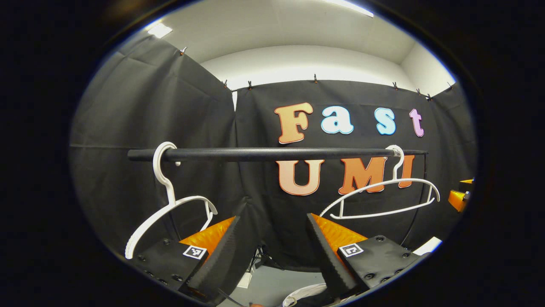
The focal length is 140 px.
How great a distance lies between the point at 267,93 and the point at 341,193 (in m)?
0.989

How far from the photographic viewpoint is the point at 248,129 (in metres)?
1.011

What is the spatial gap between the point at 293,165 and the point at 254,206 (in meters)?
0.457

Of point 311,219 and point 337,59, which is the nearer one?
point 311,219

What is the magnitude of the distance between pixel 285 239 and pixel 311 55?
193.6 centimetres

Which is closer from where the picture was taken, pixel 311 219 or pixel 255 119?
pixel 311 219

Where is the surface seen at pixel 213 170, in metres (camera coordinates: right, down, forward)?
(-0.373, 0.113, 0.810)

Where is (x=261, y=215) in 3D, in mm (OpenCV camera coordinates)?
(-79, 534, 950)

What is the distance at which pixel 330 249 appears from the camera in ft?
0.220

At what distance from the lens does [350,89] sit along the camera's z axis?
0.792m

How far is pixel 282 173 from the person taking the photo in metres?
0.878

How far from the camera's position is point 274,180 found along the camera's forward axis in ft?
3.085

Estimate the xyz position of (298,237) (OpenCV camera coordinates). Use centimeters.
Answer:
(20.9, 73.1, 86.9)

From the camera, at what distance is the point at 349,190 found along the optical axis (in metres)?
0.720

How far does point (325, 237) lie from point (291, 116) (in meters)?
0.907

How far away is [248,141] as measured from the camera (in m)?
1.016

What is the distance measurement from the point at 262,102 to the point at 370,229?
1335mm

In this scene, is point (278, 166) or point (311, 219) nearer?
point (311, 219)

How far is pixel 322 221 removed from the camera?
11.4 centimetres

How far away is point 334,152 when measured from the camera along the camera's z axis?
7.00 inches

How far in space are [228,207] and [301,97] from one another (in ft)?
3.505
